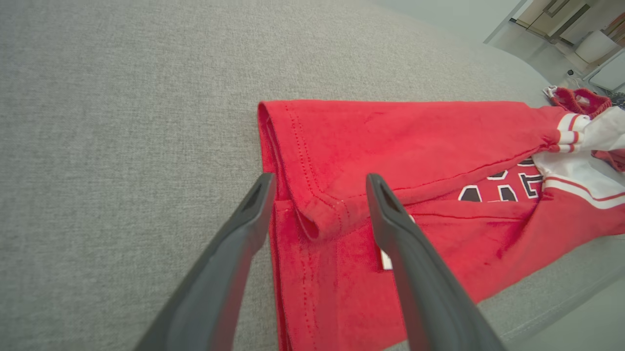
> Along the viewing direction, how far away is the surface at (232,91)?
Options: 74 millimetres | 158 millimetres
158 millimetres
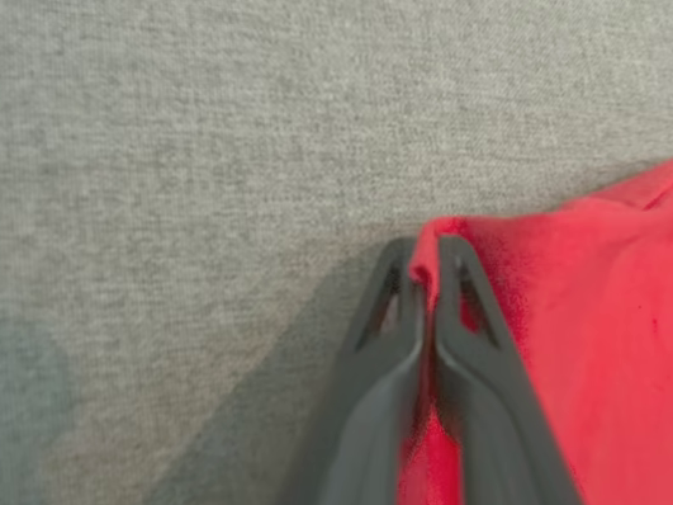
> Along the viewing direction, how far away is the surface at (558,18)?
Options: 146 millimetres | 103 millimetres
146 millimetres
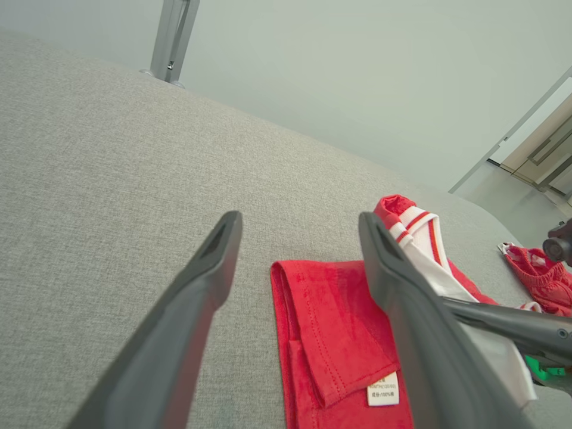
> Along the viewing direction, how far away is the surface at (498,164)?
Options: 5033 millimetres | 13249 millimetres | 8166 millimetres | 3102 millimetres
3102 millimetres
